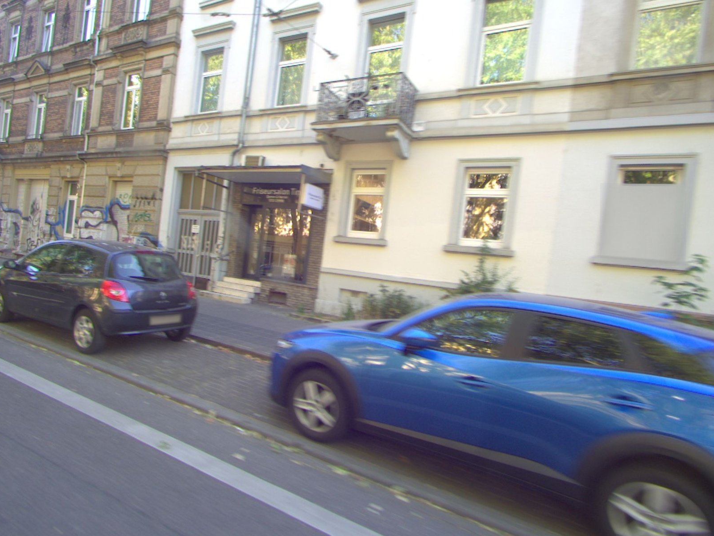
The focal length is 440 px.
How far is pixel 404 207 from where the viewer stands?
1059 centimetres

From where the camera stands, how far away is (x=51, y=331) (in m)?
6.90

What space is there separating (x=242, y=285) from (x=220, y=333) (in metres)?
4.89

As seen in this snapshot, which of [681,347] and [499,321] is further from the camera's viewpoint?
[499,321]

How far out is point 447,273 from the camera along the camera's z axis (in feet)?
33.0

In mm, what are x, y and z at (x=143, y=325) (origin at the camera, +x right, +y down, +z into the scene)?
(-3005, 777, 6030)

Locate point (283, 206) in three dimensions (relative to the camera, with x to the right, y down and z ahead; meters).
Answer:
(-2.07, -1.64, 12.21)

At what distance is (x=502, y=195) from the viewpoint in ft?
32.1

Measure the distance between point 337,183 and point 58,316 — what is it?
7.13 meters

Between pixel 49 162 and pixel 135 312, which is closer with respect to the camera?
pixel 135 312

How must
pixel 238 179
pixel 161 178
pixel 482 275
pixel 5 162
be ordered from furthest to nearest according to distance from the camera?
1. pixel 5 162
2. pixel 161 178
3. pixel 238 179
4. pixel 482 275

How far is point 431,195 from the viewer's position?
10335 millimetres

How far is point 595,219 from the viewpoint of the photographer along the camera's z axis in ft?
28.8

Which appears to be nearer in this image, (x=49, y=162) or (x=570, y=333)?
(x=570, y=333)

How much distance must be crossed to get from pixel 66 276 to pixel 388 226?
22.6 ft

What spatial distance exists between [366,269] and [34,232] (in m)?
16.9

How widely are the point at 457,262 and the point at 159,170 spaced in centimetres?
1045

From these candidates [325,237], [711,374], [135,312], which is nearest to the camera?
[711,374]

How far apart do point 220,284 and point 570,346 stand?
36.0ft

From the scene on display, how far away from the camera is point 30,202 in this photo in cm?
1943

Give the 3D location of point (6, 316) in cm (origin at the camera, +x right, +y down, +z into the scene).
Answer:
(-576, 77, 692)

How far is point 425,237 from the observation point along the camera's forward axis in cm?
1035

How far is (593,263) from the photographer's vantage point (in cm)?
871
